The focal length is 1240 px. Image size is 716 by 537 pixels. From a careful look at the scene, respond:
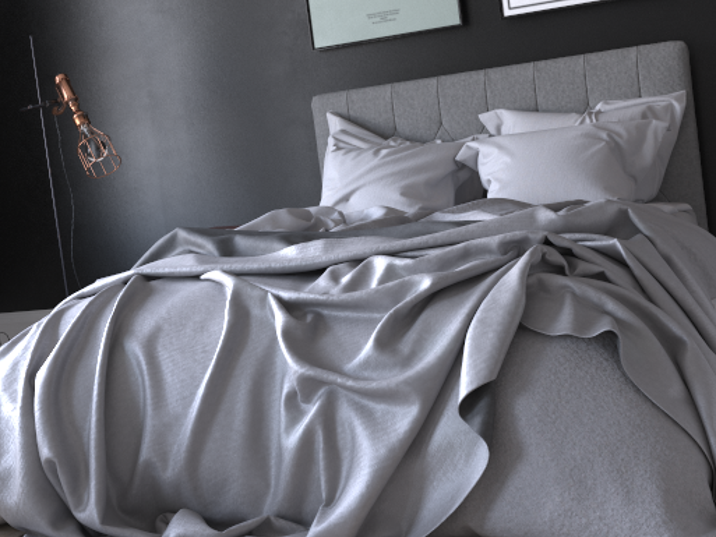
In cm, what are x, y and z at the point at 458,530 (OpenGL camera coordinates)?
(25, -64, -309)

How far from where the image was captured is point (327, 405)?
3.22 metres

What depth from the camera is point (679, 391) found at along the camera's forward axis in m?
3.03

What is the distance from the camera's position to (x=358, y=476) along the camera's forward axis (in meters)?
3.13

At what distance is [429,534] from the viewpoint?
314cm

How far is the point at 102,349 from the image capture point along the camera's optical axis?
3544 mm

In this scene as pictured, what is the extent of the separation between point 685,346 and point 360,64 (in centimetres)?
332

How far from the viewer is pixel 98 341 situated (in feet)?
12.0

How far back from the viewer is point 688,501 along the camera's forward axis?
2.85 meters

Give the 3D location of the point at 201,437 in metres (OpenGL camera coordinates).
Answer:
(-0.42, -0.46, -3.35)

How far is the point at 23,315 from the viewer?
23.1 feet

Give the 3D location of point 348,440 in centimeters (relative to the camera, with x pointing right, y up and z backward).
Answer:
(-3, -44, -319)

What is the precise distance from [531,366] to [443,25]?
10.2 feet

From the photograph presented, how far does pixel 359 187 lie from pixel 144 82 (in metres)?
1.77

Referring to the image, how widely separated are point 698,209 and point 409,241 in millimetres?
2322

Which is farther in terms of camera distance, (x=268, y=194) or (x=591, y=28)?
(x=268, y=194)

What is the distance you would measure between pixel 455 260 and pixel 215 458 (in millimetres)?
841

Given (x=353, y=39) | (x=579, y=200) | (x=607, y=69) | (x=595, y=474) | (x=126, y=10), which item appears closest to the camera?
(x=595, y=474)

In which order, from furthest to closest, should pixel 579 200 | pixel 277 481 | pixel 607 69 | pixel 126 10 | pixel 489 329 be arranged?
1. pixel 126 10
2. pixel 607 69
3. pixel 579 200
4. pixel 277 481
5. pixel 489 329

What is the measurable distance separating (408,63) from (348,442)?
3172 mm

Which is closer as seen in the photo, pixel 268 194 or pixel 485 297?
pixel 485 297

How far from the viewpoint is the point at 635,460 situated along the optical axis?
2.88m

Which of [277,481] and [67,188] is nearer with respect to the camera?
[277,481]
